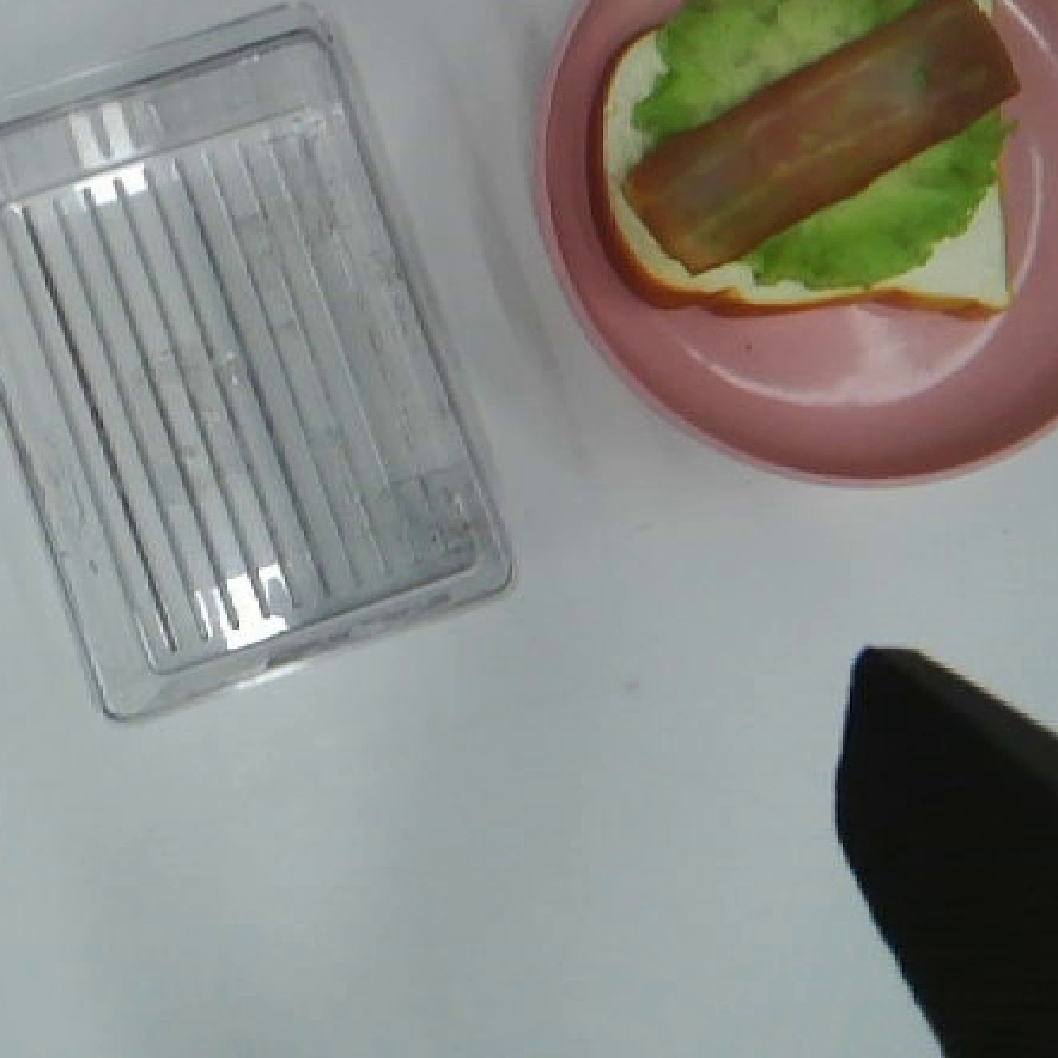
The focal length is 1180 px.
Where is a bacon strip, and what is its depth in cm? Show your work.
Pixel: (731, 183)
Opposite edges: (650, 226), (996, 36)
Apparent size = √((996 - 650)² + (226 - 36)²) = 395 px
True size ≈ 12.3 cm
Depth = focal length · true size / apparent size = 1180 · 12.3 / 395 = 36.7 cm
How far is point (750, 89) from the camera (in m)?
0.386
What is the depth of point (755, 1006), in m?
0.394
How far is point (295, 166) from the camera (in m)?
0.412
